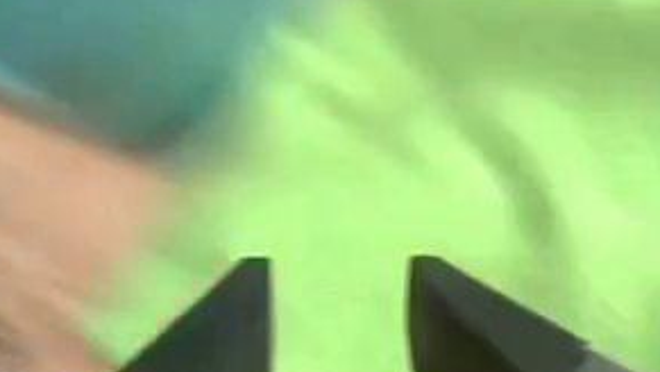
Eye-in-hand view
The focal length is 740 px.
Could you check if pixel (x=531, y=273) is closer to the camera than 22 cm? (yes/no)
no
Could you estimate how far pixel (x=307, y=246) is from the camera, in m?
0.306 m
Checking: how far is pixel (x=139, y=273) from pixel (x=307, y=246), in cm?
7.6 cm
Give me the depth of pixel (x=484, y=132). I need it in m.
0.314 m
